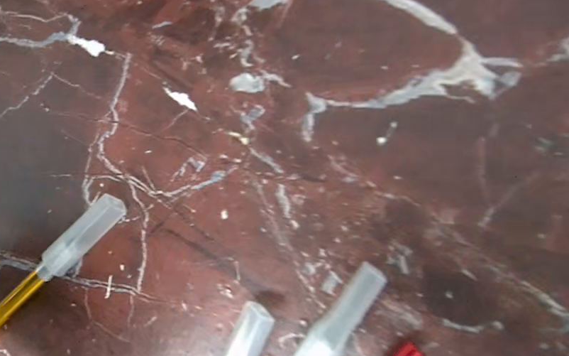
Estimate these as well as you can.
> how far apart pixel (328, 83) and pixel (373, 256)
(in centimeters) Digits only.
5.8
> I want to know how far pixel (239, 15) is from pixel (378, 18). (in centimeters) Digits only.
5.0
> Need depth of pixel (472, 77) from the camera. (in centimeters) Digits only.
17.3
> Say the depth of pixel (373, 256). (in centimeters) Digits only.
17.4
> distance from camera to pixel (378, 18) (centimeters)? Digits only.
17.9
